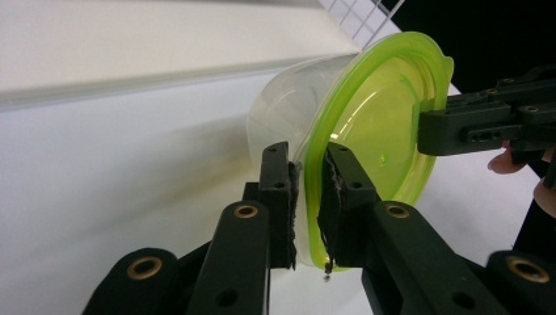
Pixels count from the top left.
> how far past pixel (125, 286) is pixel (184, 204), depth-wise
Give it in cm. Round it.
With pixel (125, 286) set to zero depth, pixel (184, 204) sits at 11 centimetres.
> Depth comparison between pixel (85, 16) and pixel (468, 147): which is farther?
Depth comparison of pixel (85, 16) and pixel (468, 147): the farther is pixel (85, 16).
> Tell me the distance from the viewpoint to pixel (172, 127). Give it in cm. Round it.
The camera is separated from pixel (172, 127) by 19 centimetres.
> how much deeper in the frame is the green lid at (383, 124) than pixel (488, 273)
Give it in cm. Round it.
The offset in depth of the green lid at (383, 124) relative to pixel (488, 273) is 9 centimetres.
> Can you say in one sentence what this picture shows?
Black gripper jaws are at the rim of a clear plastic container with a bright green lid, while another black gripper touches the lid from the right.
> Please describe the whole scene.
A clear plastic container with a translucent green lid is tipped on its side above a white surface. Black gripper jaws in the foreground are at its rim, and a second black gripper touches the lid from the right, with part of a person's hand visible beside it. A white wire grid and a dark area appear toward the top right.
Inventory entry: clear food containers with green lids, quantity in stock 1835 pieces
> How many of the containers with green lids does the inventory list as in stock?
The inventory lists 1835 pieces in stock.
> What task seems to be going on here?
Handling a container's lid, perhaps opening or closing it
